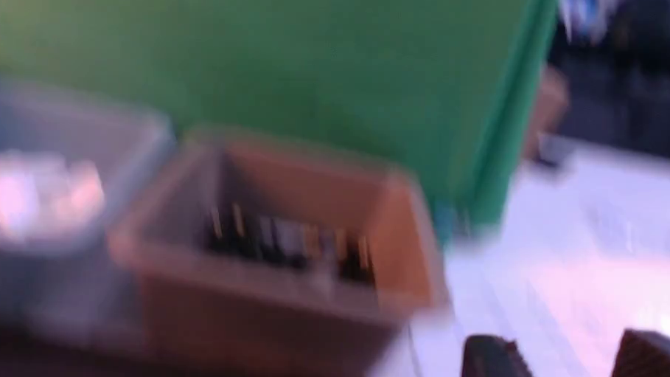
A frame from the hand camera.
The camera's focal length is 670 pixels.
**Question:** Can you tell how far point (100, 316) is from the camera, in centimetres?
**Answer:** approx. 48.7 centimetres

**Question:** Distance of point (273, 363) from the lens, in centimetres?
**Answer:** approx. 43.5 centimetres

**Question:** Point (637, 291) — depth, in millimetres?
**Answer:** approx. 800 millimetres

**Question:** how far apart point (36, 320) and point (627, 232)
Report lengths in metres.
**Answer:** approx. 0.852 metres

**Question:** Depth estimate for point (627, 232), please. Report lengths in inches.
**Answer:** approx. 39.8 inches

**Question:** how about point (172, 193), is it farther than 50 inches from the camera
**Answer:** nope

